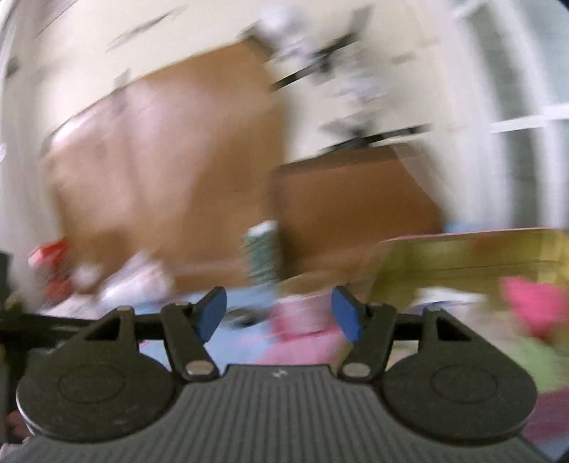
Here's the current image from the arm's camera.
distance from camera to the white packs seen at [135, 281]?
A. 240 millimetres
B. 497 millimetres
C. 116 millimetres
B.
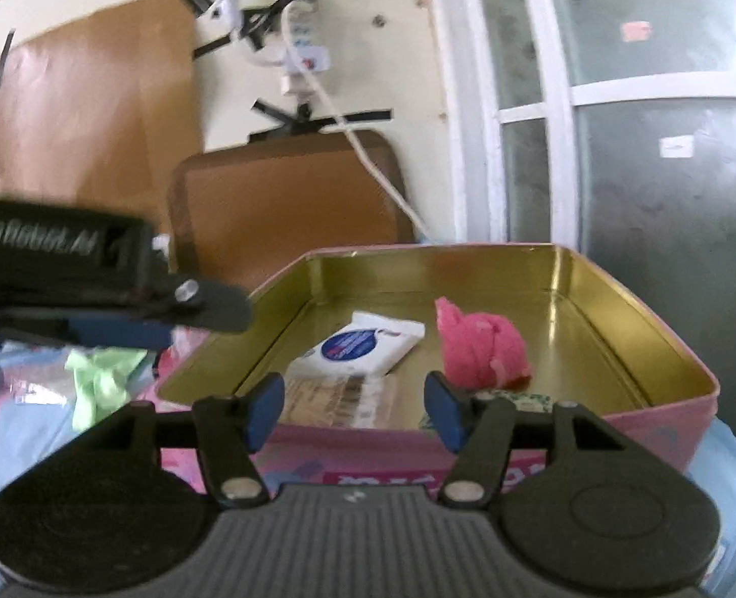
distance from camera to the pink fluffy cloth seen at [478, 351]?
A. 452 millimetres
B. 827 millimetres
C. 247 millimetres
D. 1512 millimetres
C.
